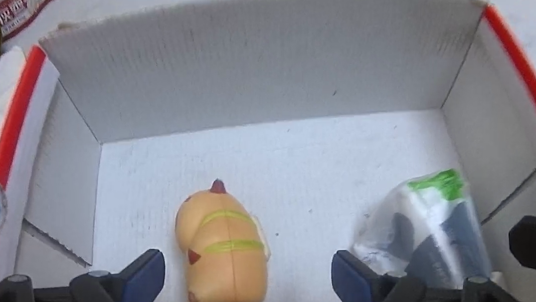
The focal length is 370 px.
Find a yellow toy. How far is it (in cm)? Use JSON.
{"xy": [218, 236], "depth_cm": 18.3}
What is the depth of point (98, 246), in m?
0.234
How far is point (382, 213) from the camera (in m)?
0.207
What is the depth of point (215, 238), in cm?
18.2
